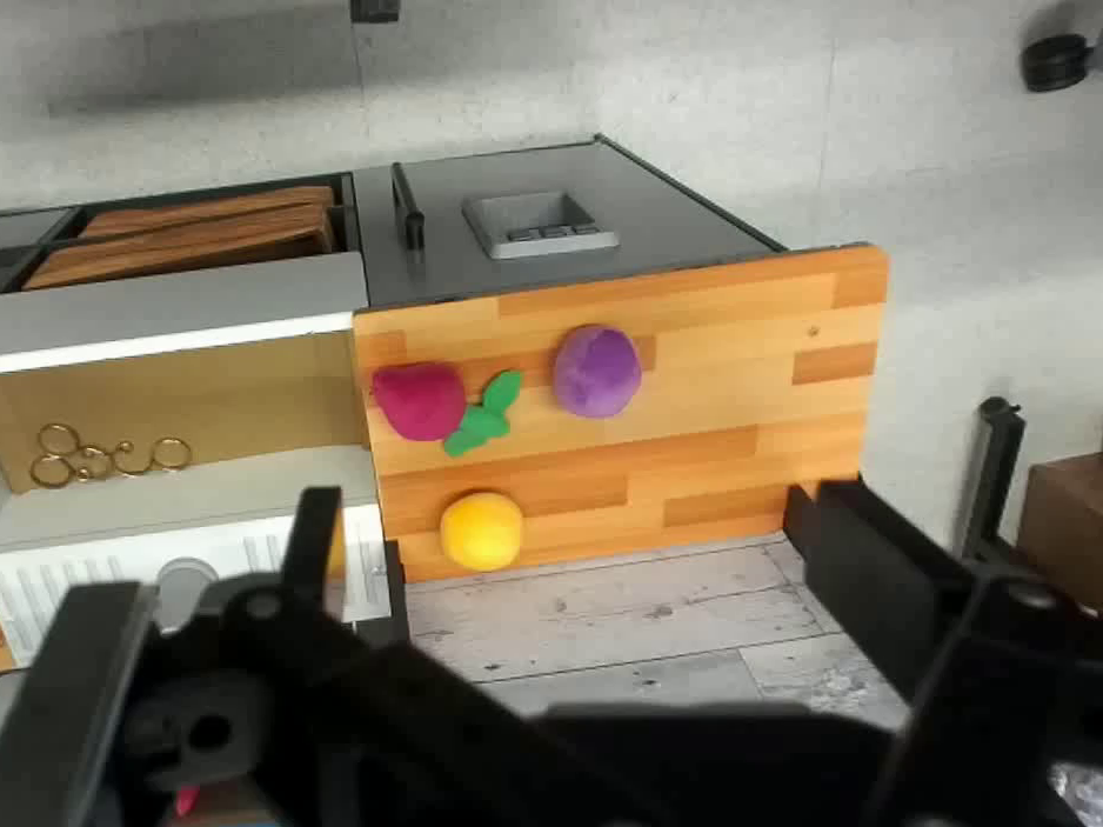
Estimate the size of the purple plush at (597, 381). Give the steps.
Actual size ≈ 6.8 cm
Edges: (597, 325), (597, 417)
Apparent size = 417 − 325 = 92 px
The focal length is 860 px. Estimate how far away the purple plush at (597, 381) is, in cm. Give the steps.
Depth = focal length × actual size / apparent size = 860 × 6.8 / 92 = 63.6 cm
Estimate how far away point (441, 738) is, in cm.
8.4
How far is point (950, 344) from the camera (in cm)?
135.2
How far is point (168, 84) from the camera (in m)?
1.057
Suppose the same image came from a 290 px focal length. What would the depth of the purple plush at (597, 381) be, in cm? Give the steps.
Depth = focal length × actual size / apparent size = 290 × 6.8 / 92 = 21.4 cm
